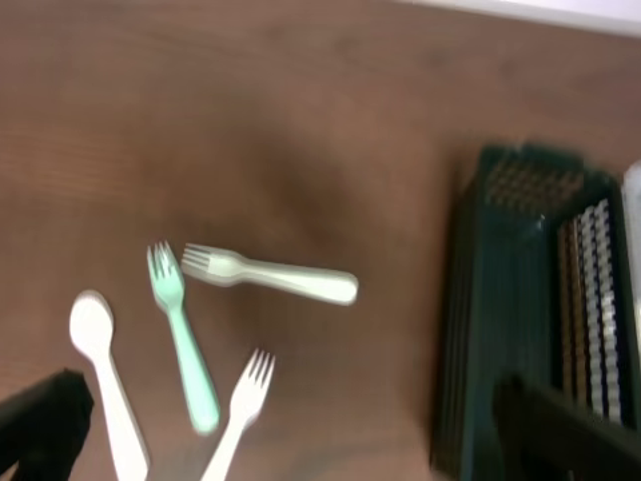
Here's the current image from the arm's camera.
Query: Counting everything to the gripper's right as seen by the camera, is the handle located at 199,393 one of the things counted?
(a) no
(b) yes
Result: (a)
Query: Which direction, right or left, is a sideways-moving arm going if it passes over the white fork located at 253,385 before the spoon located at 90,313?
(a) left
(b) right
Result: (a)
Query: If the green fork located at 167,278 were pushed to the left in the image, would it end up nearer the photo's centre?
(a) no
(b) yes
Result: (a)
Query: If the photo were rotated a quarter turn counterclockwise, would the handle located at 199,393 end up nearer the top or bottom?
(a) bottom
(b) top
Result: (a)
Query: Suppose the white fork located at 253,385 stays put and the spoon located at 90,313 gets nudged toward it. Seen from the camera, does the spoon located at 90,313 slide right or left?
(a) right
(b) left
Result: (a)
